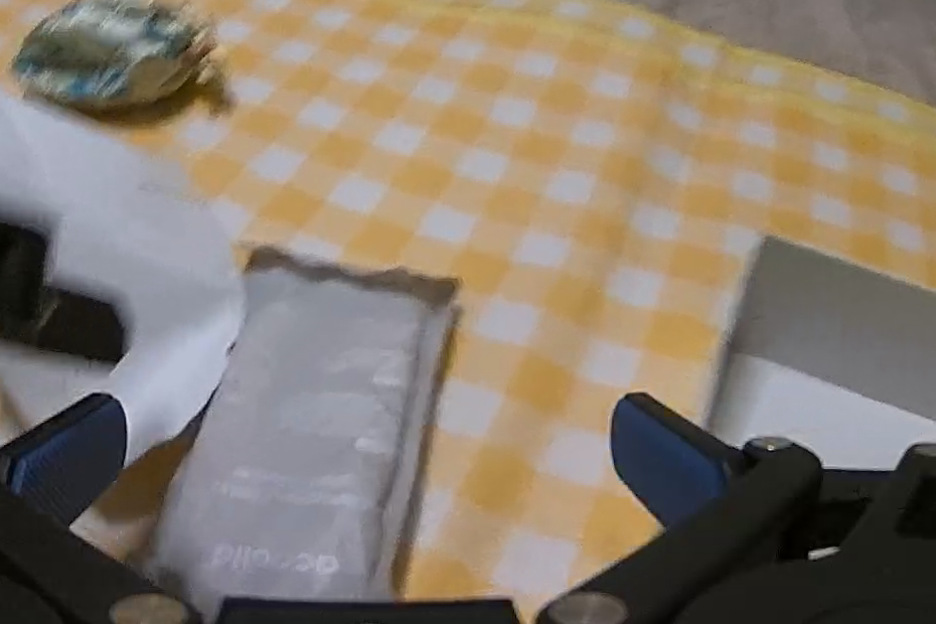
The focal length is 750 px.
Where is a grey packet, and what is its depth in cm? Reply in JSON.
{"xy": [294, 489], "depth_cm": 18.5}
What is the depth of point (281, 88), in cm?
35.7
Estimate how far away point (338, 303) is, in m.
0.241
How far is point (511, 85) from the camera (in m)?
0.355
